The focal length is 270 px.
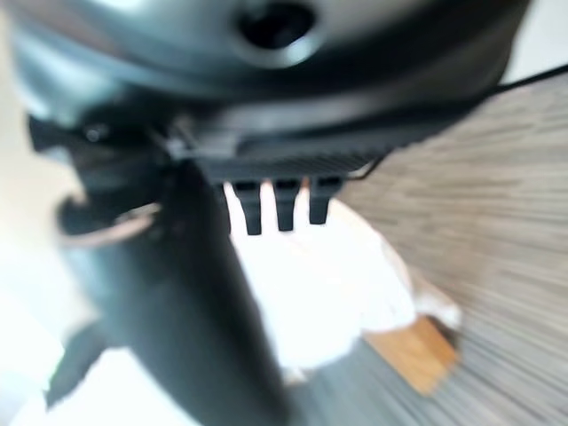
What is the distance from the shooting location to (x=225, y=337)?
8.5 centimetres

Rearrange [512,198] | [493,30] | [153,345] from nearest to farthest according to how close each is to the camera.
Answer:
[493,30] → [153,345] → [512,198]

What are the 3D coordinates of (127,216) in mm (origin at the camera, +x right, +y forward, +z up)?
(-36, 61, 1)

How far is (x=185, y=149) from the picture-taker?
0.199 feet

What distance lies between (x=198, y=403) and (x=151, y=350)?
3.1 centimetres

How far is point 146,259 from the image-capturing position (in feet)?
0.198

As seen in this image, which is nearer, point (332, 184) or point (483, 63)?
point (483, 63)

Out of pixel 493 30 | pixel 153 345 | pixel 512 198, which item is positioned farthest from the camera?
pixel 512 198

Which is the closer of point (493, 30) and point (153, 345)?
point (493, 30)

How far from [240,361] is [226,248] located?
41 millimetres

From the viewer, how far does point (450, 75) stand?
0.157ft

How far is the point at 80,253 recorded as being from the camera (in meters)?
0.053

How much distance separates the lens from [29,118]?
5.2 cm

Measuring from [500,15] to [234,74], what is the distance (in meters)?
0.043

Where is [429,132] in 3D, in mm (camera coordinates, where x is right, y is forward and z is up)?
(32, 59, 20)

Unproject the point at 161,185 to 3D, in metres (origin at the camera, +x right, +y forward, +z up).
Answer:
(-0.029, 0.064, 0.009)

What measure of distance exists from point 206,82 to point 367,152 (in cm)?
4.0

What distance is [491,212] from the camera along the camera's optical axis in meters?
0.925

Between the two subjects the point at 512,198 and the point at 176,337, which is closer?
the point at 176,337

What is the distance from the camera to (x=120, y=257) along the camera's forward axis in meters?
0.057

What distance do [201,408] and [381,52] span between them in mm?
112

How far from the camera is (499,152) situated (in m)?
1.101

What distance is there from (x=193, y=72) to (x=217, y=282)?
5.4cm
